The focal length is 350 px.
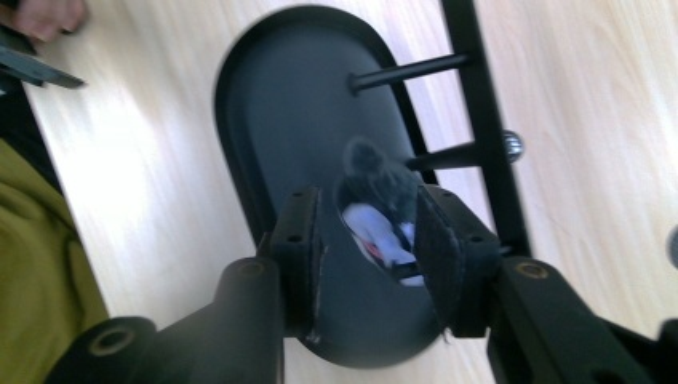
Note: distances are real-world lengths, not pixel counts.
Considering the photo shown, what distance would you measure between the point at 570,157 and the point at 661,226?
0.099 m

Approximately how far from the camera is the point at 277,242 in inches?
2.92

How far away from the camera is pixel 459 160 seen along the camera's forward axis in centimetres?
17.3

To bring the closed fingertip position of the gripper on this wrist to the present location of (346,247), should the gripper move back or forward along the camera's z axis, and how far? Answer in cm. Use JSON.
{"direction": "forward", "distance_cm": 19.3}

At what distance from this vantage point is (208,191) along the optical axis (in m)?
0.306

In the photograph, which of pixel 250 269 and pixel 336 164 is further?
pixel 336 164

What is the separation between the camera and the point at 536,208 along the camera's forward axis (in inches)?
11.90

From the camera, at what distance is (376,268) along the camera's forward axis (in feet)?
1.003

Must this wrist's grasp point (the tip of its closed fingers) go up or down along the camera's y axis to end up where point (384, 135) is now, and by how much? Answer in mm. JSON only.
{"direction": "up", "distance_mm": 58}

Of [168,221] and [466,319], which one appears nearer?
[466,319]

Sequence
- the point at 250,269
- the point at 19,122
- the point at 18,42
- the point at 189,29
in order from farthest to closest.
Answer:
1. the point at 19,122
2. the point at 189,29
3. the point at 18,42
4. the point at 250,269

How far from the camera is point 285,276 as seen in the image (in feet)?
0.243

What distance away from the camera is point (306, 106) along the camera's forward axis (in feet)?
0.980

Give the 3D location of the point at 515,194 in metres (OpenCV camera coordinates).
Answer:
(0.058, 0.000, 0.112)

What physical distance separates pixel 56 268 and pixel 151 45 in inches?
9.61

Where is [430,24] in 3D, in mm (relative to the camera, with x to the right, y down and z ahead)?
(79, -142, 292)

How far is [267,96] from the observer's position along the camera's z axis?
299 mm

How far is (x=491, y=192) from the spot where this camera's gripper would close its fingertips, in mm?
48

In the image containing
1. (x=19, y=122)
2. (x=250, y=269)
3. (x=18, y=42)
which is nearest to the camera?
(x=250, y=269)

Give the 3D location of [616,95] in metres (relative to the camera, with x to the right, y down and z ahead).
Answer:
(0.239, -0.084, 0.295)

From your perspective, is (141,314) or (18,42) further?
(141,314)

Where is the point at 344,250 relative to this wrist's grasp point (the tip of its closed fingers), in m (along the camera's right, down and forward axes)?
(-0.003, 0.042, 0.194)

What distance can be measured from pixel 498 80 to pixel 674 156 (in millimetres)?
163

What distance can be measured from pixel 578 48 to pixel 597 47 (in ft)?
0.052

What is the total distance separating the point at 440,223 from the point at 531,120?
0.266 metres

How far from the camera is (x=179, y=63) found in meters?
0.300

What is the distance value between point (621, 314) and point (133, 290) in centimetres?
43.9
